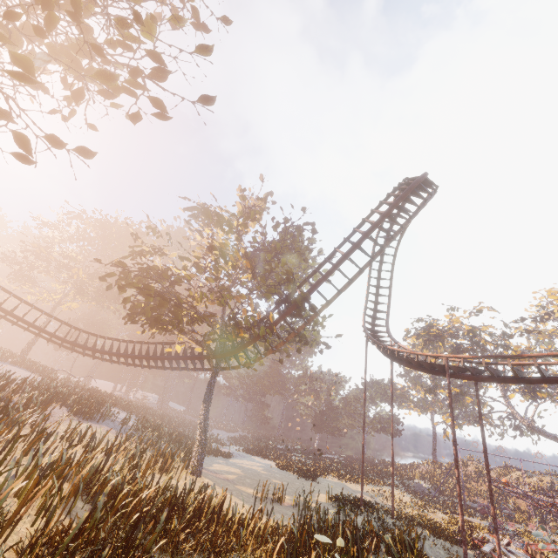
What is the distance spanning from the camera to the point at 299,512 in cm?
1591

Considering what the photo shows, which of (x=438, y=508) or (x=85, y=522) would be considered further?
(x=438, y=508)

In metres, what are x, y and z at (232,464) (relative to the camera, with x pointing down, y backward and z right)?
(16.91, -25.47, -4.26)

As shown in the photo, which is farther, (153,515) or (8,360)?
(8,360)

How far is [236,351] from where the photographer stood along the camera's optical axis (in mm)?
18188

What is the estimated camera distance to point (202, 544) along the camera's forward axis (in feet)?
27.7

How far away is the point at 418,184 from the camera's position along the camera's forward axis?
1748 cm

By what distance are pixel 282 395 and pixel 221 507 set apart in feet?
204

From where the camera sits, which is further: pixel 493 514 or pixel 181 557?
pixel 493 514

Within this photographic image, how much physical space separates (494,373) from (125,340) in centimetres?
2760

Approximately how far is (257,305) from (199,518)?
369 inches

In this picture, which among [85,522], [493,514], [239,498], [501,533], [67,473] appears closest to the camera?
[85,522]

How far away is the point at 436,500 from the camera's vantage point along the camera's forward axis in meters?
32.0

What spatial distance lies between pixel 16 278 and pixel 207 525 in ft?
159

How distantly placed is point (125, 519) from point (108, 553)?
224 cm

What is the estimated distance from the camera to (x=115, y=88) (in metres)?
5.94

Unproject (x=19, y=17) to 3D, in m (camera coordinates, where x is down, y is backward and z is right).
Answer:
(-3.52, -3.76, -3.49)

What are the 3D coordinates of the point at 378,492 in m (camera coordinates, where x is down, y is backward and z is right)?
(20.33, -26.61, 9.52)

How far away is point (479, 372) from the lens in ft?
47.4

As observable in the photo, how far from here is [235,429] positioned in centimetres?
6612

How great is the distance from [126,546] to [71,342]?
999 inches

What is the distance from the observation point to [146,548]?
6402 mm

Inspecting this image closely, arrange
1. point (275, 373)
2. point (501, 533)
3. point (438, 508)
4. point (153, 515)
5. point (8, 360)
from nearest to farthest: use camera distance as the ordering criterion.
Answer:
point (153, 515)
point (501, 533)
point (438, 508)
point (8, 360)
point (275, 373)
